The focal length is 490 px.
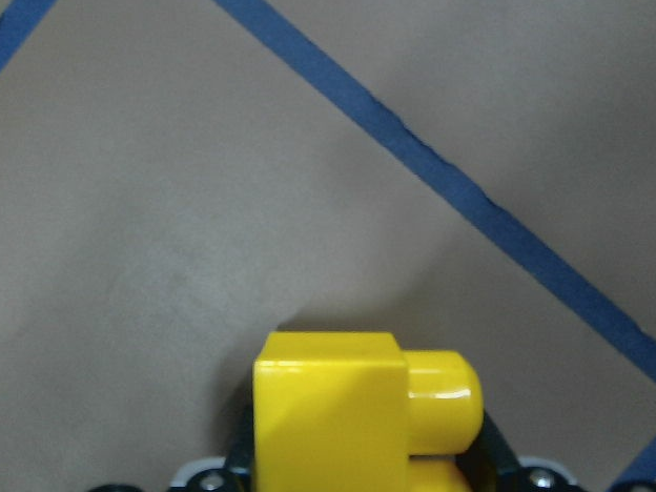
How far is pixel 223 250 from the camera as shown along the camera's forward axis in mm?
152

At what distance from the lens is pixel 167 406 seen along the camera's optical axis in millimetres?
154

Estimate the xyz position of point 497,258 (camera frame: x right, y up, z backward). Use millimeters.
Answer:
(53, -4, -152)

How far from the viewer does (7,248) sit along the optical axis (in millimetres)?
151

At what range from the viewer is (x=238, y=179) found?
150 millimetres

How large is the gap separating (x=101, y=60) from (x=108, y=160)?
30 millimetres

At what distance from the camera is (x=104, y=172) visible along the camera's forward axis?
0.493ft

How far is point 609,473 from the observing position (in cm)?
15.6

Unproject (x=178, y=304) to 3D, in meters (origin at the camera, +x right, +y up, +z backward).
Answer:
(-0.047, -0.018, -0.153)

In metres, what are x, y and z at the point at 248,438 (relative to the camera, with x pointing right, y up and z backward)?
(-0.021, -0.051, -0.129)

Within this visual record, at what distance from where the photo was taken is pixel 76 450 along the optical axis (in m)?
0.15

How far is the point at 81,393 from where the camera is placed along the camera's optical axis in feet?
0.51

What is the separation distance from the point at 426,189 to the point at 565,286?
0.175 feet

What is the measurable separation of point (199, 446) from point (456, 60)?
0.14 metres

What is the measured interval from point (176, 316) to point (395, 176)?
0.267 feet

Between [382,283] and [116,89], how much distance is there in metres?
0.10

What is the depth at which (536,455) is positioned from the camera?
15.6 centimetres

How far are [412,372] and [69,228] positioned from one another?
112mm
